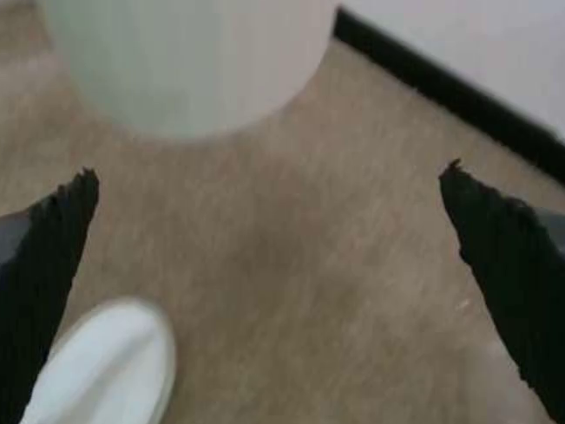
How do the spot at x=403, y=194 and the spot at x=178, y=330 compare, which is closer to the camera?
the spot at x=178, y=330

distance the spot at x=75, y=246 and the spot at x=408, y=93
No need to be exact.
75 cm

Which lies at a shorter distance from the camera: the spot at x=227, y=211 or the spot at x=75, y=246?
the spot at x=75, y=246

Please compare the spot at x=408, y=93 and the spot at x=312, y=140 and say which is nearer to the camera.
the spot at x=312, y=140

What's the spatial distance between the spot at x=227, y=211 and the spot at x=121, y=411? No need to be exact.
24 cm

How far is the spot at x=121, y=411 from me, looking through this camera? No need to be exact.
35 cm

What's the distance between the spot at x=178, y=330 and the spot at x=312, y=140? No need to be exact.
33 cm

